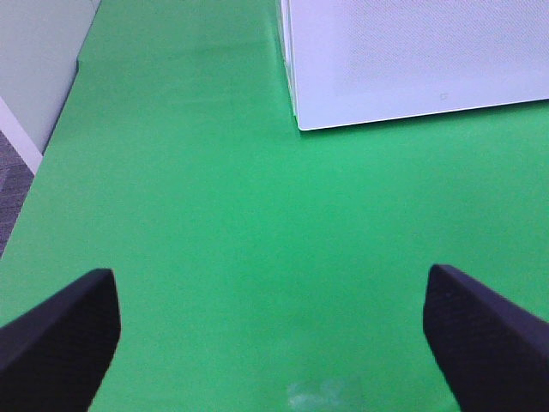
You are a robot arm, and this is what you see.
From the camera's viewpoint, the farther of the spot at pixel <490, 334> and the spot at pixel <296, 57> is the spot at pixel <296, 57>.
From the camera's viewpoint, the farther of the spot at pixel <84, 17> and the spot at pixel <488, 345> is the spot at pixel <84, 17>.
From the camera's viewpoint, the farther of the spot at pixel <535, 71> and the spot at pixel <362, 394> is the spot at pixel <535, 71>.
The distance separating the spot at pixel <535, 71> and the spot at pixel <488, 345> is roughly 530 millimetres.
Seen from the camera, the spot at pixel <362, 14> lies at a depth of 439 millimetres.
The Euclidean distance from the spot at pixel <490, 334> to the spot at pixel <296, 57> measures 410 millimetres.
